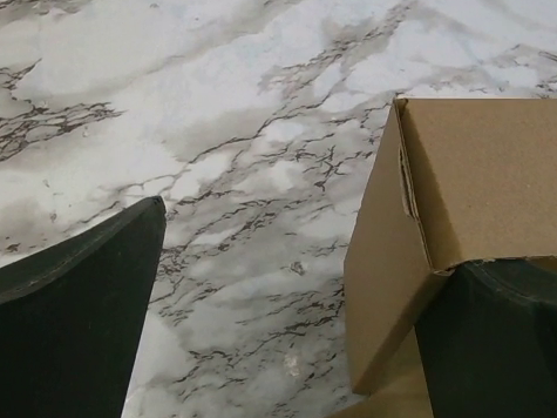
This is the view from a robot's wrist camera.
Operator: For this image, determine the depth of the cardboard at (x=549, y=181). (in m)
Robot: About 0.107 m.
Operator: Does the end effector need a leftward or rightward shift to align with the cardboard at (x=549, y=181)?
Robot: Right.
